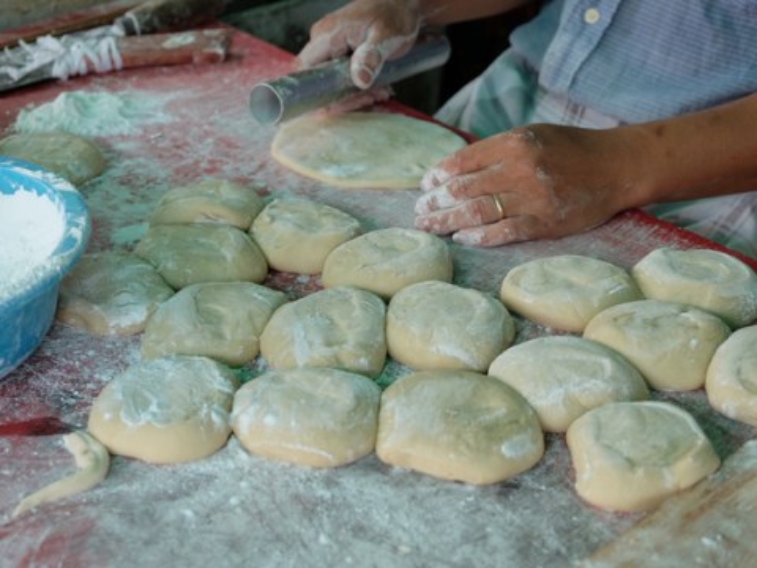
Q1. Would the metal rolling pin make it through a 0.08 metres-wide passage?
A1. yes

